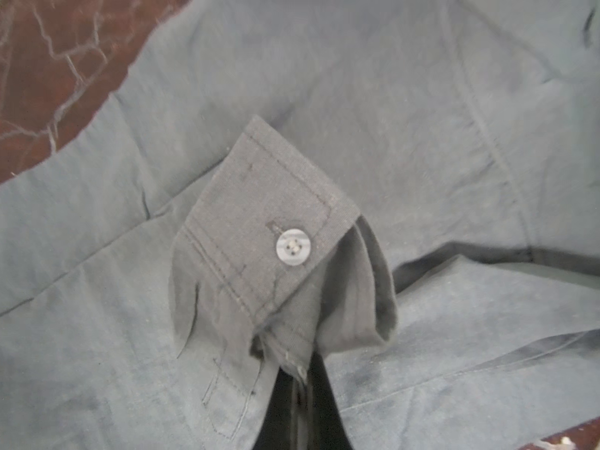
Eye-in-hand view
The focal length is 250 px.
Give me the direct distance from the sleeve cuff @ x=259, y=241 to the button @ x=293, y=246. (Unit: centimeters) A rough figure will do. 1 cm or so.
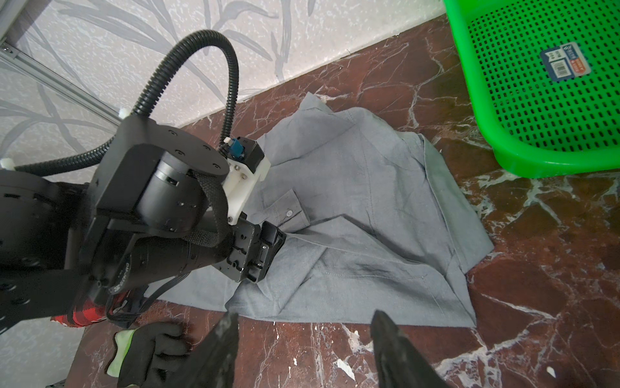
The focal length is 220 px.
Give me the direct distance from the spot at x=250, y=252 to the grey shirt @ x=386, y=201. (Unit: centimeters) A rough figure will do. 20 cm or so.
